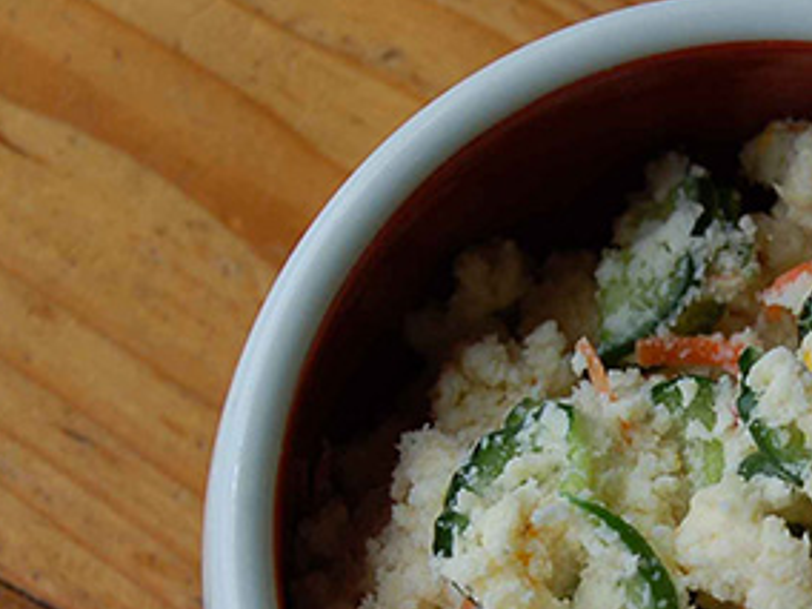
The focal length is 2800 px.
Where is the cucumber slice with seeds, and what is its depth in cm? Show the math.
Location: (661, 270)
Edges: (607, 361), (716, 184)
Size in the image = sqrt((716 - 607)^2 + (361 - 184)^2) = 208 px
Real size: about 2.8 cm
Depth = focal length * real size / size in the image = 2800 * 2.8 / 208 = 37.7 cm
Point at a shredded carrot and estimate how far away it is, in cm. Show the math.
Location: (690, 353)
Edges: (639, 353), (741, 353)
Size in the image = 741 - 639 = 102 px
Real size: about 1.3 cm
Depth = focal length * real size / size in the image = 2800 * 1.3 / 102 = 35.7 cm
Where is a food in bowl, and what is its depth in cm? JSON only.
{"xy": [784, 598], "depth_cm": 33.8}
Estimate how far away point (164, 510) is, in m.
0.427
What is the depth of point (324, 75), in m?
0.435
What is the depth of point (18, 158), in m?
0.433
